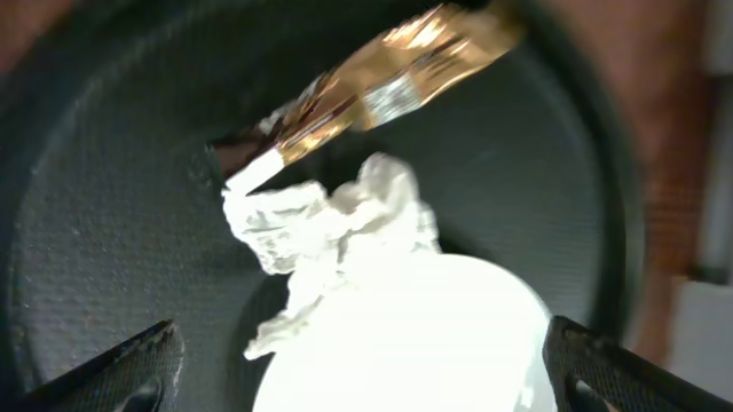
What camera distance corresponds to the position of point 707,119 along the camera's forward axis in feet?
0.880

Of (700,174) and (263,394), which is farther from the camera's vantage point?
(700,174)

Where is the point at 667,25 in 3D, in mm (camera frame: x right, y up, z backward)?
(202, 123, -248)

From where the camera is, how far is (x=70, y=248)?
16.7 centimetres

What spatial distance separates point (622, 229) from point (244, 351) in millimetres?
253

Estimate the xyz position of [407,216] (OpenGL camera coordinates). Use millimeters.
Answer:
(20, -5, -191)

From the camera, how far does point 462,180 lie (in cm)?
21.8

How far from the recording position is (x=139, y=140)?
6.66 inches

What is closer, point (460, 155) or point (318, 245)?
point (318, 245)

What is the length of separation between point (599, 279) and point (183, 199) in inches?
10.42

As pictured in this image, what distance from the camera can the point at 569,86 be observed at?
0.226 meters

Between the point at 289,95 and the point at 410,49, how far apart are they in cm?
6.4

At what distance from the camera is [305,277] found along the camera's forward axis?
0.609 ft

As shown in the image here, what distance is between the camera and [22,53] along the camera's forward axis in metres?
0.155

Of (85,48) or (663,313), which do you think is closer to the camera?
(85,48)

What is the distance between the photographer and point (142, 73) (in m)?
0.166

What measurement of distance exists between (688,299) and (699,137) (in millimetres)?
120
